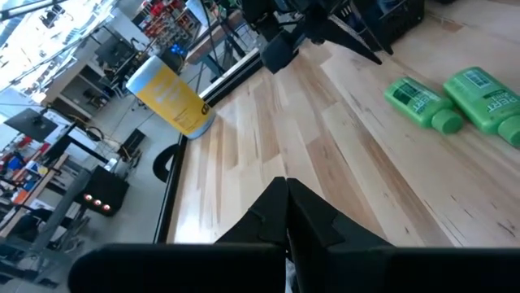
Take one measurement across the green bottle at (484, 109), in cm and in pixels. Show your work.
True span ≈ 4.3 cm
Endpoints: (474, 123), (504, 85)
Span in pixels = √((504 - 474)² + (123 - 85)²) = 48 px
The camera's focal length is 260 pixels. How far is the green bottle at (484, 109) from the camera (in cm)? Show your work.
Depth = focal length · true span / span in pixels = 260 · 4.3 / 48 = 23.3 cm
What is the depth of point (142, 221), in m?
2.743
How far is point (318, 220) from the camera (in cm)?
6.9
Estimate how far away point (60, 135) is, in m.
3.654
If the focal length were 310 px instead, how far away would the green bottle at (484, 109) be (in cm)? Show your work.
Depth = focal length · true span / span in pixels = 310 · 4.3 / 48 = 27.8 cm
